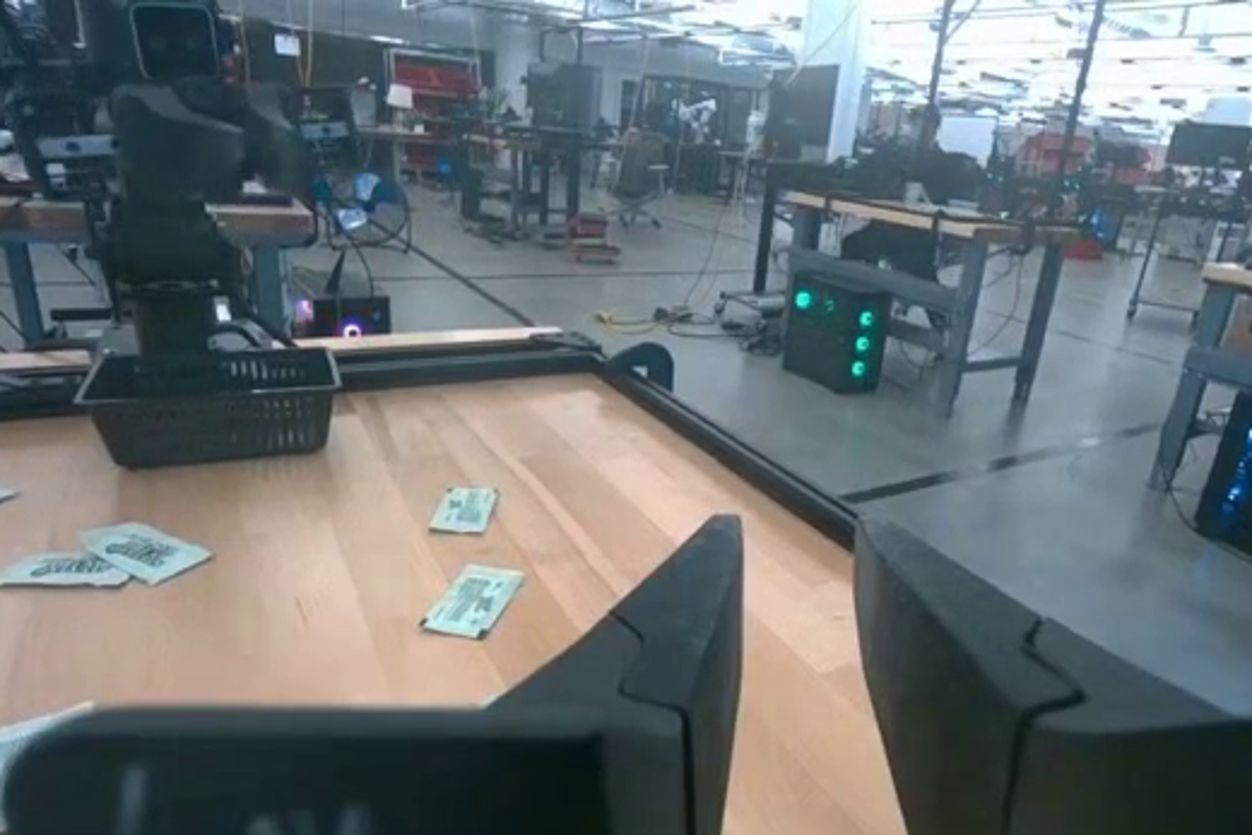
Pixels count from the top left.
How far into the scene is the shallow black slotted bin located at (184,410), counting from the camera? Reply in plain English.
The shallow black slotted bin located at (184,410) lies at roughly 51.6 cm from the camera.
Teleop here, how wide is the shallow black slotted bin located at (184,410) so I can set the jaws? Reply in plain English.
A gripper closing on the shallow black slotted bin located at (184,410) needs an opening of about 7.5 cm.
